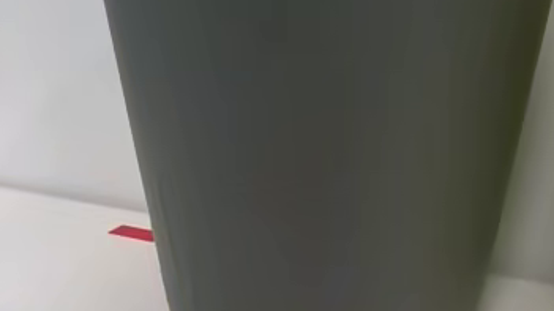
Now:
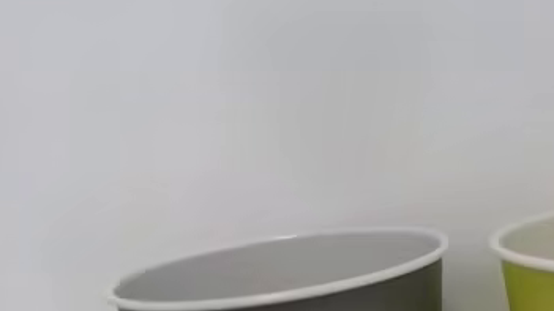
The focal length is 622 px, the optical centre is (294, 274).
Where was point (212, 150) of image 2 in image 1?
out of view
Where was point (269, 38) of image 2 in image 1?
out of view
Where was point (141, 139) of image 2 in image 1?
out of view
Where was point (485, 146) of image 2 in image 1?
out of view
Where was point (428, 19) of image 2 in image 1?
out of view
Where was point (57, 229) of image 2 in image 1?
out of view
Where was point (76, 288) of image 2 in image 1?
out of view
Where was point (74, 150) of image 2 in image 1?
out of view
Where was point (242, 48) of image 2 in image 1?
out of view
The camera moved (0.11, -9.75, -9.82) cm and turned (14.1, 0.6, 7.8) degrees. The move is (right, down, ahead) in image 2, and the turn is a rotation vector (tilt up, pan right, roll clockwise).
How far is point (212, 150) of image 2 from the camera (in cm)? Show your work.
Match in image 1: out of view, so can't triangulate
Depth ≈ 48.9 cm
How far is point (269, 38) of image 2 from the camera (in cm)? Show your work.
Match in image 1: out of view, so can't triangulate
Depth ≈ 44.8 cm
